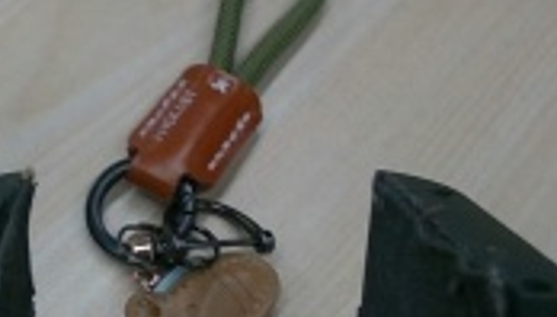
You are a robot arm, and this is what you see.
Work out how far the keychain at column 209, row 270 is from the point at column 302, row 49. 3.1 inches.
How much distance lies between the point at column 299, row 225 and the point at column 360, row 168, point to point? 1.0 inches.
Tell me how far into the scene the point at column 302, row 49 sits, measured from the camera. 8.3 inches.
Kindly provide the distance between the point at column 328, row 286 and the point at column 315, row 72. 2.6 inches.
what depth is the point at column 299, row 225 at 7.0 inches.
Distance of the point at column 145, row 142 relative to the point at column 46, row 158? 1.1 inches.
